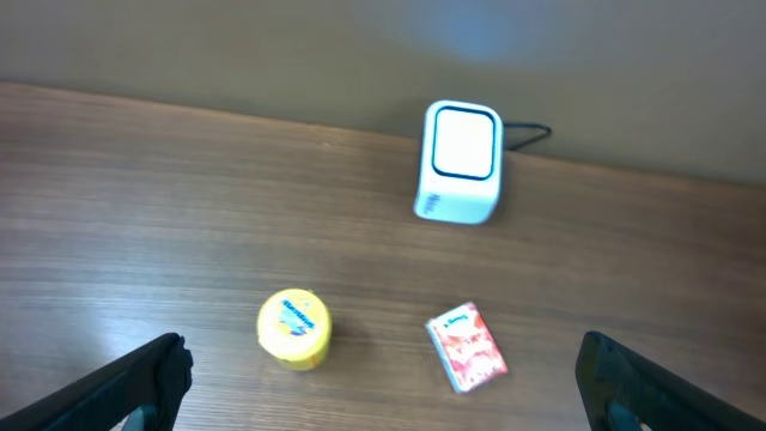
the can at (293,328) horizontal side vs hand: left
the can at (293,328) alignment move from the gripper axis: left by 6.9 cm, down by 13.6 cm
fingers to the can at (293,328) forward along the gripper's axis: 15.9 cm
